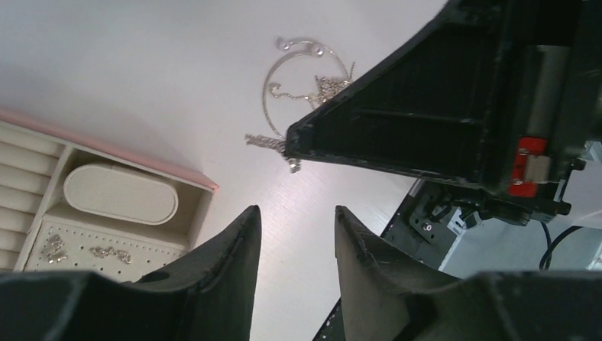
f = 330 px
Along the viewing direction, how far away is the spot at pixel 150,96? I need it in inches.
Roughly 11.8 in.

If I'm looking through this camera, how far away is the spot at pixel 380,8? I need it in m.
Its depth is about 0.393 m.

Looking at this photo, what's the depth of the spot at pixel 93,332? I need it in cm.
Maybe 3.4 cm.

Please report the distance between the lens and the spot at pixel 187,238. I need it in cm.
The camera is 25.5 cm from the spot at pixel 187,238.

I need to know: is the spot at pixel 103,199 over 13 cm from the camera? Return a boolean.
True

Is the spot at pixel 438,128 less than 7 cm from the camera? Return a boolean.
False

